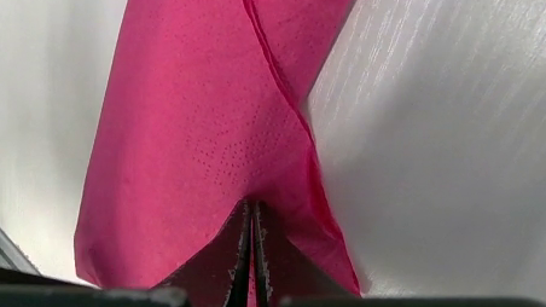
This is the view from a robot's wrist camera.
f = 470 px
From the fingertips, the distance to the pink paper napkin near 230,25 comes to 2 in.
